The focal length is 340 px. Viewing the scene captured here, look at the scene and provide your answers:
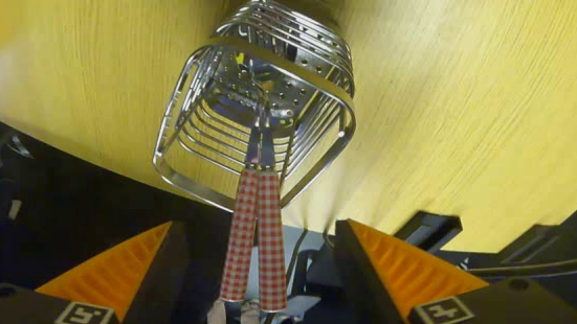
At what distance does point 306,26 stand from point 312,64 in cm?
4.2

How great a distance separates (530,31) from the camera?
17.0 cm

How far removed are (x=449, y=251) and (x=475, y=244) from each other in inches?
1.31

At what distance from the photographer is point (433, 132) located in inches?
9.61

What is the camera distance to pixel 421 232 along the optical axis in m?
0.325

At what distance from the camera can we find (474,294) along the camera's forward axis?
0.077 meters

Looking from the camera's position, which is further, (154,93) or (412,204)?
(412,204)

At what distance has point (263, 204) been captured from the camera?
15.1 cm

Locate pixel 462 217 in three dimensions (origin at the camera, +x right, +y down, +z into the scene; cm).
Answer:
(17.6, 7.3, 31.8)

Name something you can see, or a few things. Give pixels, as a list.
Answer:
- chrome wire cutlery holder (256, 99)

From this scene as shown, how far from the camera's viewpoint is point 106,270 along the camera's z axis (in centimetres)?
9.7

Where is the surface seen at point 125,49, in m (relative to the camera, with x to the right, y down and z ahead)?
(-0.131, -0.099, 0.237)

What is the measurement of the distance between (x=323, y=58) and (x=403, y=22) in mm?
79

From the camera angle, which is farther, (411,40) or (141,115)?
(141,115)

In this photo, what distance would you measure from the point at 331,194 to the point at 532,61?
0.696 ft

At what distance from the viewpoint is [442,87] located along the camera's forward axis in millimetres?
215

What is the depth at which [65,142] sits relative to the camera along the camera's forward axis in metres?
0.350

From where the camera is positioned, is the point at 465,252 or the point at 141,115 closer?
the point at 141,115
